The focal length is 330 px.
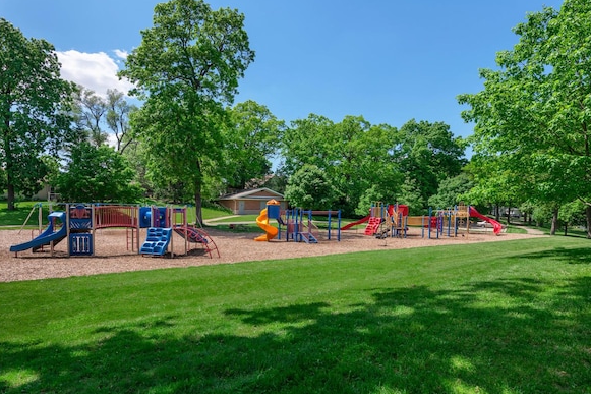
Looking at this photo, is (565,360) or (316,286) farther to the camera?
(316,286)

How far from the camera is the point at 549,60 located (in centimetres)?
1075

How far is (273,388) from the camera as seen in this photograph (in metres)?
3.32

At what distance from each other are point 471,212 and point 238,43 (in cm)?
2495

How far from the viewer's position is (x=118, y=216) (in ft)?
54.9

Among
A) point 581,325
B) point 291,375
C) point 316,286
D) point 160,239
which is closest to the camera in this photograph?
point 291,375

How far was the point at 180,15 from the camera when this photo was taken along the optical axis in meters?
25.2

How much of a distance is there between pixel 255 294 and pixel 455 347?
4.80 m

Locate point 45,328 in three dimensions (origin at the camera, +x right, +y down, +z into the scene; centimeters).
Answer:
(-425, 223, 572)

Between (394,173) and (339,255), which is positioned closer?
(339,255)

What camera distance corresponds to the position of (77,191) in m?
29.1

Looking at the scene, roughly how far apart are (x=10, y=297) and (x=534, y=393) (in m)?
9.68

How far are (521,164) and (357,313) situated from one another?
9.06 m

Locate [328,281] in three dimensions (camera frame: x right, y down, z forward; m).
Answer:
(0.90, 2.34, 9.27)

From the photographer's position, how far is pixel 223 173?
2814 centimetres

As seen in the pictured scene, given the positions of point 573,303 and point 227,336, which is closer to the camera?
point 227,336

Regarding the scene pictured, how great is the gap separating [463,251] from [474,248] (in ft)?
5.57

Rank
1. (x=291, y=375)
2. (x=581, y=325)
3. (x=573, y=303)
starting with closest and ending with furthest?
(x=291, y=375) < (x=581, y=325) < (x=573, y=303)

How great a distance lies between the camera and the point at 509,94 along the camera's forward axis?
36.7ft

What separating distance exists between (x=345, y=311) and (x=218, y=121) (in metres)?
24.9

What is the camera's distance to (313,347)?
165 inches

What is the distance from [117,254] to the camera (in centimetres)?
1447

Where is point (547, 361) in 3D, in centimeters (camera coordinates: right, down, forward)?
(282, 184, 372)
